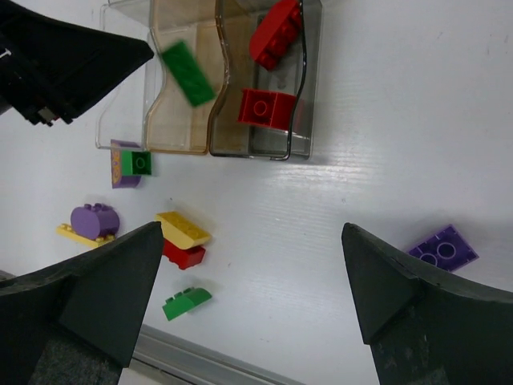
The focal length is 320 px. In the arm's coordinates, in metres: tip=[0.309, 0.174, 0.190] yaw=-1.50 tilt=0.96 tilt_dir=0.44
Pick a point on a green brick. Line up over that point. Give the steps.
Green brick: pixel (136, 164)
Going straight down, the gripper lands at: (342, 210)
Error right in the image ≈ -0.247 m
Error up in the image ≈ 0.052 m
Image right, in the arm's axes = (cos(yaw), sin(yaw)) = (cos(-1.50), sin(-1.50)) = (0.071, -0.997)
Image up, in the arm's axes = (-sin(yaw), cos(yaw)) = (0.997, 0.071)
Move = error right × image right + error up × image up = -0.247 × (0.071, -0.997) + 0.052 × (0.997, 0.071) = (0.034, 0.250) m
Goal = tip + move = (0.309, 0.174) + (0.034, 0.250) = (0.343, 0.424) m
Length of the move = √(0.034² + 0.250²) = 0.252 m
Already lined up (within 0.02 m)? 0.252 ≥ 0.02, so no
